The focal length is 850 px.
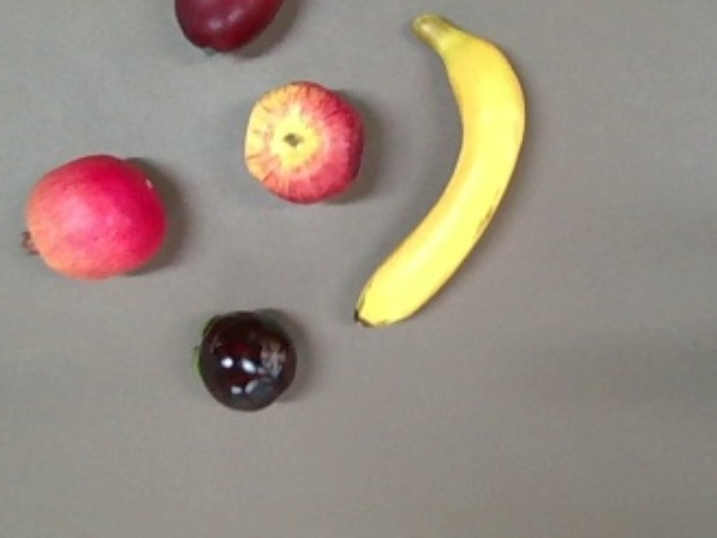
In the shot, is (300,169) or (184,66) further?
(184,66)

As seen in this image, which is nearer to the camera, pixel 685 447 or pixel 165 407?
pixel 685 447

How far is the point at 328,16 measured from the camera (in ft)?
1.74

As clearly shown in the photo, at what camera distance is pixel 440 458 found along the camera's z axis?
54.9 centimetres

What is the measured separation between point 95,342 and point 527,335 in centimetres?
28.6

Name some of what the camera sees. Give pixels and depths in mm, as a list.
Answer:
- banana (462,169): 491 mm
- fruit group (245,364): 506 mm
- apple (304,143): 476 mm

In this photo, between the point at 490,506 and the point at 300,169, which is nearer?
the point at 300,169

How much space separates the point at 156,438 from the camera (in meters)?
0.58

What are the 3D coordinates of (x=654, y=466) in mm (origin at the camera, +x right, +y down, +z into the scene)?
(189, 126, 528)

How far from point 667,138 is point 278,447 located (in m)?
0.32

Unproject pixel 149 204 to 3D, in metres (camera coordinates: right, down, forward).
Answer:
(-0.124, -0.038, 0.514)

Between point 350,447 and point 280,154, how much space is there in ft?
0.66

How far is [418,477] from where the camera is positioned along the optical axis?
0.55 m

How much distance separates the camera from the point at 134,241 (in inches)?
20.02

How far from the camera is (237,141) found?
546 mm

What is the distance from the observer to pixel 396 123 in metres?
0.53

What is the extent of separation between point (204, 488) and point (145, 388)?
0.08 metres

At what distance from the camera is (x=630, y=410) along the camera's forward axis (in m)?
0.53
